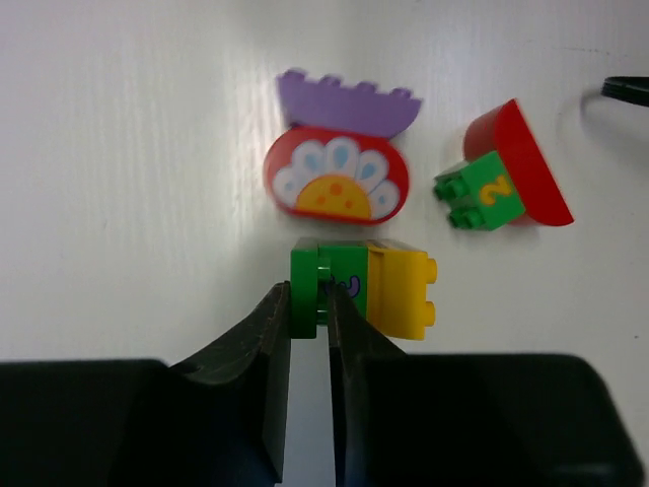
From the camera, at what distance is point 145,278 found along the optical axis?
19.1 centimetres

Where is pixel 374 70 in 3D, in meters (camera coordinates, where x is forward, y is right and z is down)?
(0.197, 0.023, -0.087)

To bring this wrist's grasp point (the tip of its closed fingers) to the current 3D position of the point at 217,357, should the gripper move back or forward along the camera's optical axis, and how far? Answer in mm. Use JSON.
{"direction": "back", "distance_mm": 69}

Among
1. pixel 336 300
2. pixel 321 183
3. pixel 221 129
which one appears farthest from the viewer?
pixel 221 129

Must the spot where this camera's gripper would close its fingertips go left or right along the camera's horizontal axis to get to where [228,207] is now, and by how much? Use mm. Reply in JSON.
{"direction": "left", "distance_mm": 42}

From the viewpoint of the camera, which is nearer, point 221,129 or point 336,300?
point 336,300

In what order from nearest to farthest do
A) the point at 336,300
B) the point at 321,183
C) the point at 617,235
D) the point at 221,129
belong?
the point at 336,300
the point at 321,183
the point at 221,129
the point at 617,235

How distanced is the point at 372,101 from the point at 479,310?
0.12m

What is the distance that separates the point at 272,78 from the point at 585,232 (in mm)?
185

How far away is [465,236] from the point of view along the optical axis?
208 mm

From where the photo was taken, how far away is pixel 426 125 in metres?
0.20

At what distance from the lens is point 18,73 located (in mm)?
179

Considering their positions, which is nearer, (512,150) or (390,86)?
(512,150)

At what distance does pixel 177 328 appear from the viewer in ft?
0.64

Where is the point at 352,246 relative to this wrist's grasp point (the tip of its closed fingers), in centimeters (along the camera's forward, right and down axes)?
(0.5, 1.6, -1.8)

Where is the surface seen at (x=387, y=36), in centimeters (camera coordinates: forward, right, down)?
(19.7, 3.0, -10.4)

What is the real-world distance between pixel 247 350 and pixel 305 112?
11.1cm

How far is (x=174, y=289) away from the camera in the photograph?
0.19 meters

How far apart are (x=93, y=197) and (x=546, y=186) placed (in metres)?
0.21

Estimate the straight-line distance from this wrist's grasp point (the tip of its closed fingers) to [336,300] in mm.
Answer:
27

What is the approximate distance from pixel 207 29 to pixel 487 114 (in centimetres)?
14.0

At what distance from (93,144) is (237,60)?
7.9 centimetres

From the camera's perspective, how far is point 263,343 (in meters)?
0.09

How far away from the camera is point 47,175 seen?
18.3 centimetres

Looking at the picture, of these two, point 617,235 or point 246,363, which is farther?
point 617,235

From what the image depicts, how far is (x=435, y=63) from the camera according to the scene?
0.20 m

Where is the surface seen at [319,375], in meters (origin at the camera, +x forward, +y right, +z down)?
(0.203, -0.004, 0.067)
